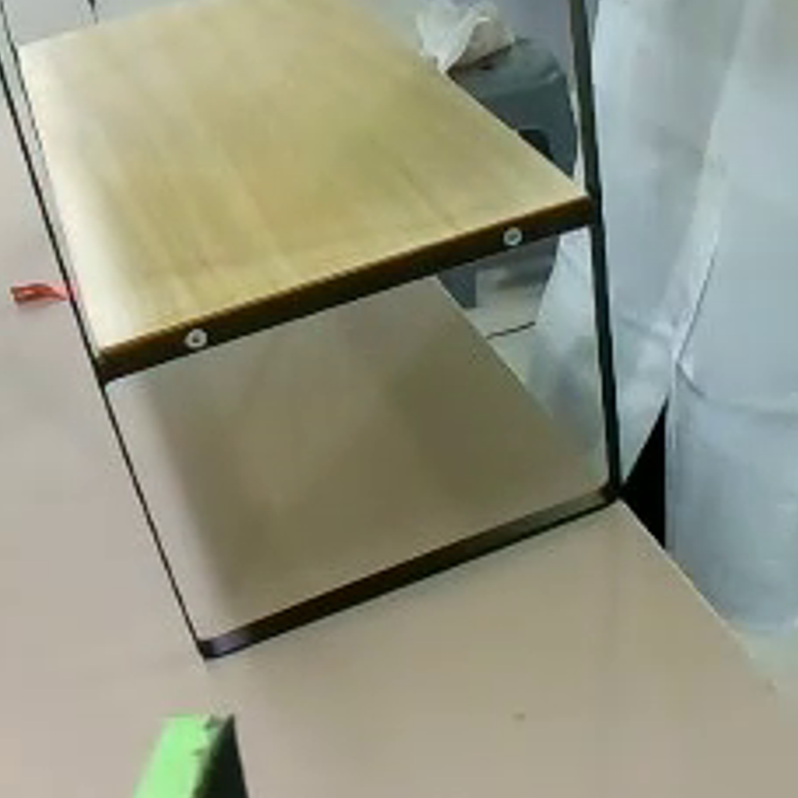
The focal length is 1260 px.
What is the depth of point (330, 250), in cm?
47.8
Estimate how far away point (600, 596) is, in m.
0.539
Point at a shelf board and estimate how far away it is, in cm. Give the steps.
Pixel: (257, 159)
Edge pixels: (56, 217), (452, 87)
Span in pixels = √((452 - 56)² + (217 - 87)²) = 417 px
Physical span ≈ 19.6 cm
Depth = focal length · physical span / span in pixels = 1260 · 19.6 / 417 = 59.2 cm
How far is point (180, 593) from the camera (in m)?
0.554
